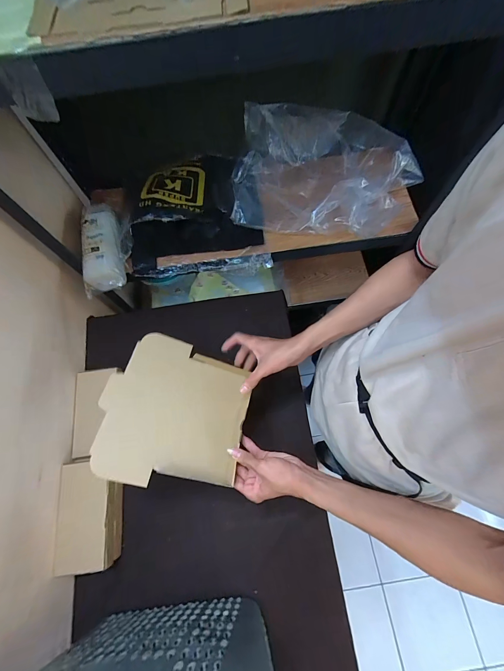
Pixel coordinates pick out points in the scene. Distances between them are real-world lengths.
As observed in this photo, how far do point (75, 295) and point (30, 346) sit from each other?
0.571 ft

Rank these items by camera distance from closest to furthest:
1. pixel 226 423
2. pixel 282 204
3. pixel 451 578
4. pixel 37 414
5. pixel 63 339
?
pixel 451 578 → pixel 226 423 → pixel 37 414 → pixel 63 339 → pixel 282 204

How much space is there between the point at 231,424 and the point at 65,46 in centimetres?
55.6

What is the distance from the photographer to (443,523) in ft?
1.21

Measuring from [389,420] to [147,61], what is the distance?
0.55 metres

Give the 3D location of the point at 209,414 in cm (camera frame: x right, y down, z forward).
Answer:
(-7.8, 14.5, 51.6)

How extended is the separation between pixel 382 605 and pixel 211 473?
1305 millimetres

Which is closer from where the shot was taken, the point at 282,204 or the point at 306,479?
the point at 306,479

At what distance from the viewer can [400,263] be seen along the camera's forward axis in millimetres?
464

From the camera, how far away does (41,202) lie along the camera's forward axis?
753mm

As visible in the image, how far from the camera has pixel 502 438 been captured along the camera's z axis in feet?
0.76

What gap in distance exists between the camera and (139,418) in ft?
1.56

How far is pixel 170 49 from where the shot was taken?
332mm

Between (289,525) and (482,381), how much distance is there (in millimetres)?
561

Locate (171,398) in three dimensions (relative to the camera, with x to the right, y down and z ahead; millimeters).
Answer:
(-146, 115, 511)

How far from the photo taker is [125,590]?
57.0 centimetres

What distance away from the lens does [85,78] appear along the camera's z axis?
35.3 centimetres

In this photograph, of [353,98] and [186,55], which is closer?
[186,55]

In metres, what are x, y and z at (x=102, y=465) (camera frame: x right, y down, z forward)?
(-0.226, 0.197, 0.426)

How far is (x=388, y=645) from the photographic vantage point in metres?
1.19

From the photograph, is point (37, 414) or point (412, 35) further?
point (37, 414)

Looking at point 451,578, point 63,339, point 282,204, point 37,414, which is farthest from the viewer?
point 282,204

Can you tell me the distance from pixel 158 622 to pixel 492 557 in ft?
1.67
